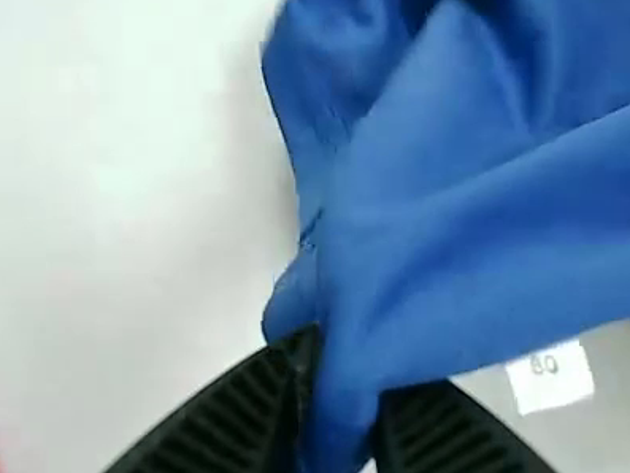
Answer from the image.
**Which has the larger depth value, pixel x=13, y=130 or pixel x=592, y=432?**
pixel x=13, y=130

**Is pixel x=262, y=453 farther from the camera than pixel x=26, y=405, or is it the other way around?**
pixel x=26, y=405

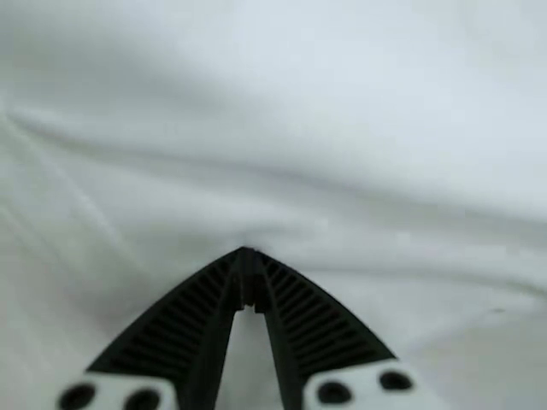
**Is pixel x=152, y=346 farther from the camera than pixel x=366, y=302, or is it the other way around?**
pixel x=366, y=302

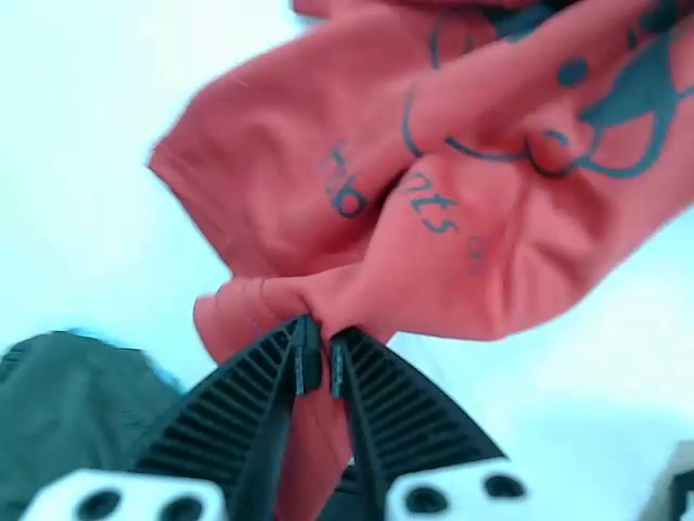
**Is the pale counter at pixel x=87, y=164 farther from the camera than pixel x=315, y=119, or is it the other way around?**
pale counter at pixel x=87, y=164

